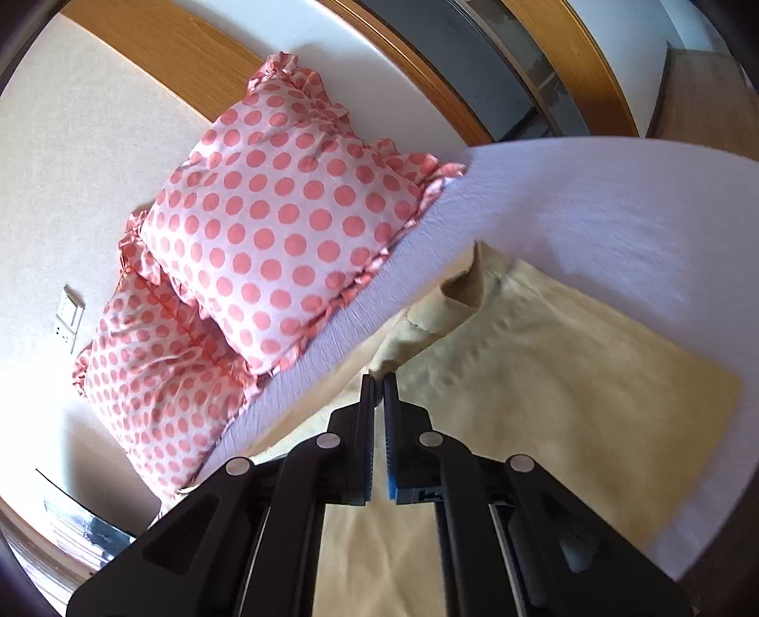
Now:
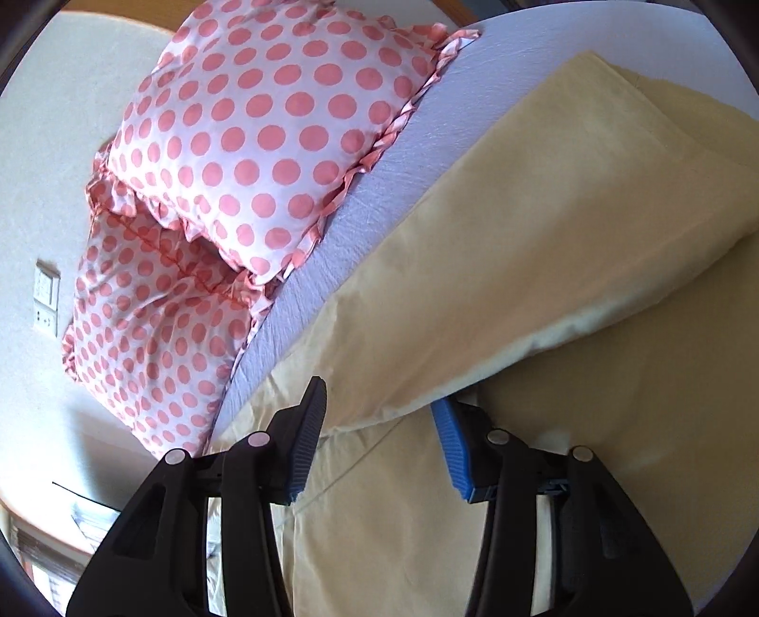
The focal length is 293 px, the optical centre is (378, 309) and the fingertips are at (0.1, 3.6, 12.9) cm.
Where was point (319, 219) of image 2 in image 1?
[303, 338]
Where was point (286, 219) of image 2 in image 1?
[278, 334]
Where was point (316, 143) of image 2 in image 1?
[305, 279]
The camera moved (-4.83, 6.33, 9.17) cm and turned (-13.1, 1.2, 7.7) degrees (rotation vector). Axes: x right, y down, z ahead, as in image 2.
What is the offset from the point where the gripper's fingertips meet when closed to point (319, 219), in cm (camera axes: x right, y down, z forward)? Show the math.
Same point in image 1: (303, 338)
Lens distortion: too large to triangulate
Depth: about 30.8 cm
Right of the camera: about -6.5 cm
Down from the camera: about -9.8 cm
From the fingertips = (right, down, depth) - fingertips = (-6.5, -9.8, 30.8) - (0.1, 3.6, 12.9) = (-6.6, -13.4, 17.9) cm
Would the fingertips close on that exact spot? no
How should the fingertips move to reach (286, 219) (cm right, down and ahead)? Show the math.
Same point in image 1: (278, 334)
Lens distortion: too large to triangulate
Depth: about 30.0 cm
Right of the camera: about -10.1 cm
Down from the camera: about -9.8 cm
From the fingertips = (right, down, depth) - fingertips = (-10.1, -9.8, 30.0) - (0.1, 3.6, 12.9) = (-10.2, -13.4, 17.1) cm
Would the fingertips close on that exact spot? no
